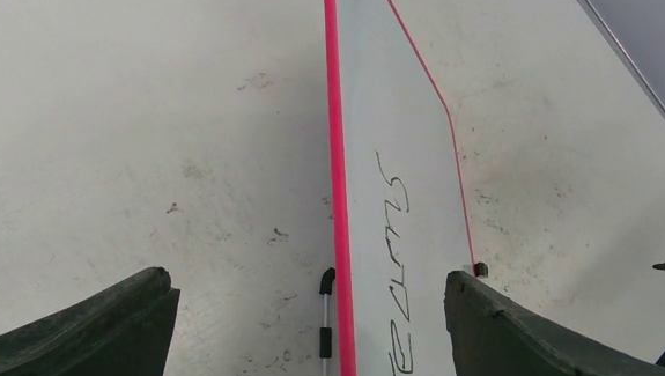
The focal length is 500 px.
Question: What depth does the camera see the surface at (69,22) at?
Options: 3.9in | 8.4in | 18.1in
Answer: 18.1in

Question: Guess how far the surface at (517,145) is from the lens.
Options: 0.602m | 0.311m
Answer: 0.602m

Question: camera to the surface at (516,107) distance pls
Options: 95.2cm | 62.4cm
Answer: 62.4cm

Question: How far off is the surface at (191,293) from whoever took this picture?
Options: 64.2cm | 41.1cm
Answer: 41.1cm

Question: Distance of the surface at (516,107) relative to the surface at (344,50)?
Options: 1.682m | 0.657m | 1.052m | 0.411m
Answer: 0.411m

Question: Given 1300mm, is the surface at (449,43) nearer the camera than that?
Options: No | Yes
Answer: Yes

